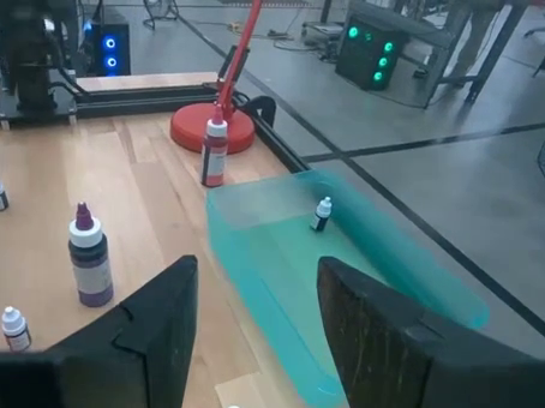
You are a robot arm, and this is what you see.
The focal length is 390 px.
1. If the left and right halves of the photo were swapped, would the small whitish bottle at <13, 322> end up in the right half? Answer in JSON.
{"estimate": "yes"}
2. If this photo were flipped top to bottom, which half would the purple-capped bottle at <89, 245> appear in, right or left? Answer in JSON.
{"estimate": "left"}
